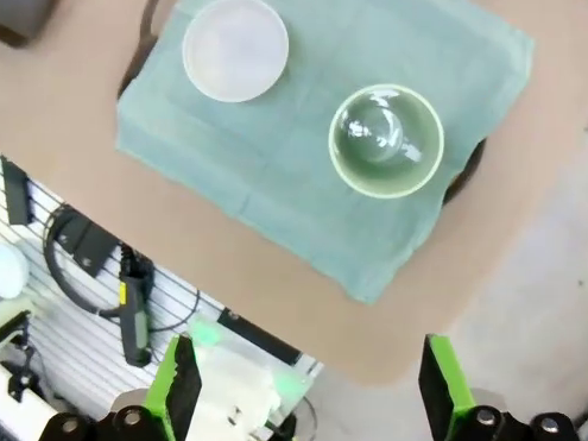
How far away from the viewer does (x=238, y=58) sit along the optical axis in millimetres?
449

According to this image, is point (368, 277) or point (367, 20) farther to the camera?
point (368, 277)

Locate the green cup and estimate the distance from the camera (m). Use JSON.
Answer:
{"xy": [387, 140], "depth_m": 0.469}

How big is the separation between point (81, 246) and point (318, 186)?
47.7 centimetres

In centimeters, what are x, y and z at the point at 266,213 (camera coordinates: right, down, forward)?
(-3.2, -0.8, 50.4)

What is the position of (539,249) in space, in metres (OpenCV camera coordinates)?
(0.862, 0.093, 1.341)

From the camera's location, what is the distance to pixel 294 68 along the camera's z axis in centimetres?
46.5

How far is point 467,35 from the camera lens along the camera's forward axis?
415mm

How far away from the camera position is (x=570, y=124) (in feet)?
1.439

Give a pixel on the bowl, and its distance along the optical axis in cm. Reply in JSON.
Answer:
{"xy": [235, 49], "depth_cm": 44.8}

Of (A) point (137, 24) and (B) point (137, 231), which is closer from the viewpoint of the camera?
(A) point (137, 24)

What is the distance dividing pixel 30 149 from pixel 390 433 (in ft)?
5.329

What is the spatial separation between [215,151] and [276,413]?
0.490 m

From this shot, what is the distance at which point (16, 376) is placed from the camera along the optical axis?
762 millimetres

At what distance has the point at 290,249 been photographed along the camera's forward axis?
1.712 ft

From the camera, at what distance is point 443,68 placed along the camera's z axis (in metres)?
0.440

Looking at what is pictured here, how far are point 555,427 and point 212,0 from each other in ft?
1.670

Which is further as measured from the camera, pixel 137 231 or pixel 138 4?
pixel 137 231

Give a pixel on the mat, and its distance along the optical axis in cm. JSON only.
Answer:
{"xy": [276, 145], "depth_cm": 48.8}

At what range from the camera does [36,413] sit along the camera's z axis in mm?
788
